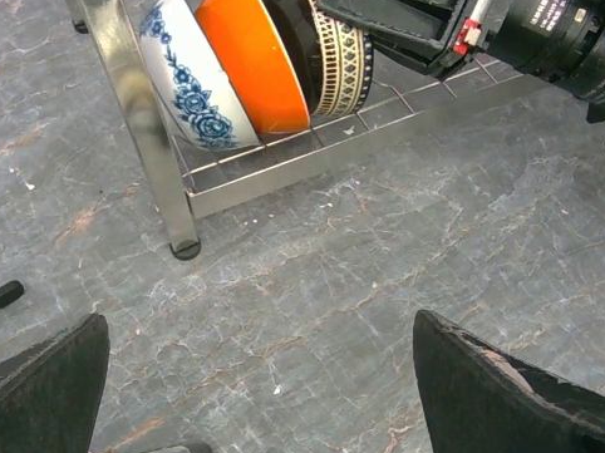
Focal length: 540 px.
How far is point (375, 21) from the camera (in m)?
0.32
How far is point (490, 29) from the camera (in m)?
0.30
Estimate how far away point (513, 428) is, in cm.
8.9
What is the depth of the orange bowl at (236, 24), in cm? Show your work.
Physical size ≈ 3.8 cm
Edge pixels: (225, 71), (282, 41)
Apparent size = √((282 - 225)² + (71 - 41)²) = 64 px
Distance = focal length · physical size / apparent size = 540 · 3.8 / 64 = 32.1 cm
